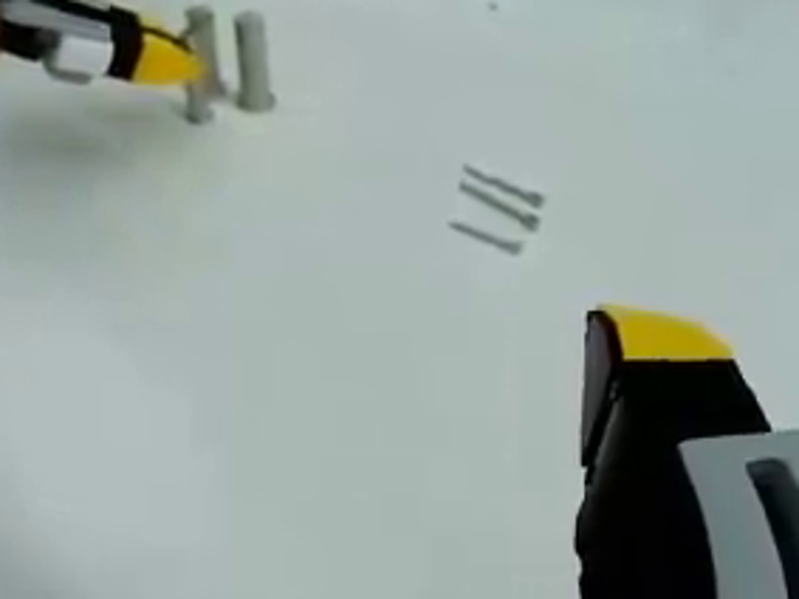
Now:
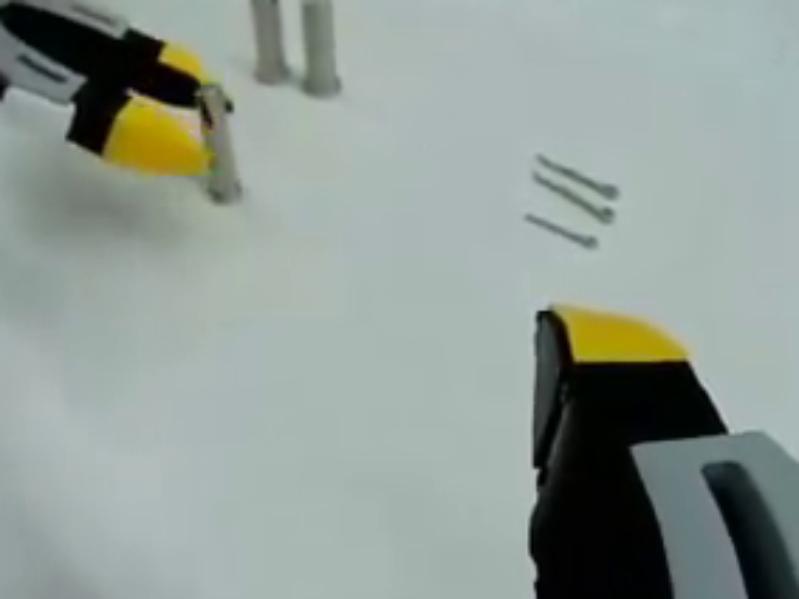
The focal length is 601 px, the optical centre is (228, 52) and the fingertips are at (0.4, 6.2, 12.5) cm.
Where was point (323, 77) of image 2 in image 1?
[256, 94]
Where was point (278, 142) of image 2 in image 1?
[217, 156]
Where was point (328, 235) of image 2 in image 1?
[264, 244]
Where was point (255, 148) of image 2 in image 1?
[198, 161]
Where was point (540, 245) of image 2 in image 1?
[465, 251]
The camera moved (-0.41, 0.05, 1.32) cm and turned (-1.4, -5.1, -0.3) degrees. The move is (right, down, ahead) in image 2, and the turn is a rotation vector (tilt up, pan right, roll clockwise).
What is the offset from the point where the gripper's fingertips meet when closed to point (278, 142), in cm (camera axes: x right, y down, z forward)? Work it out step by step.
In image 1: (217, 156)
Lens distortion: small
Corrected for the turn = (217, 156) rotated by (1.4, 5.1, 0.3) degrees = (270, 141)
Disparity in x = 270 - 278 = -8 px, too small to triangulate
Depth: about 34.6 cm
Right of the camera = (x - centre x) * depth / focal length = (278 - 228) * 34.6 / 601 = 2.9 cm
Down from the camera = (y - centre y) * depth / focal length = (142 - 52) * 34.6 / 601 = 5.2 cm
Offset = (right, down, depth) - fingertips = (2.9, 5.2, 34.6) - (0.4, 6.2, 12.5) = (2.5, -1.0, 22.1) cm
Between the fingers? no
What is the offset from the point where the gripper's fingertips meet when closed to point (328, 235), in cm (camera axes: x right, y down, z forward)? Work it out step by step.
In image 1: (264, 244)
Lens distortion: too large to triangulate
Depth: about 27.1 cm
Right of the camera: about 4.7 cm
Down from the camera: about 8.7 cm
Offset = (right, down, depth) - fingertips = (4.7, 8.7, 27.1) - (0.4, 6.2, 12.5) = (4.3, 2.5, 14.6) cm
Between the fingers? no
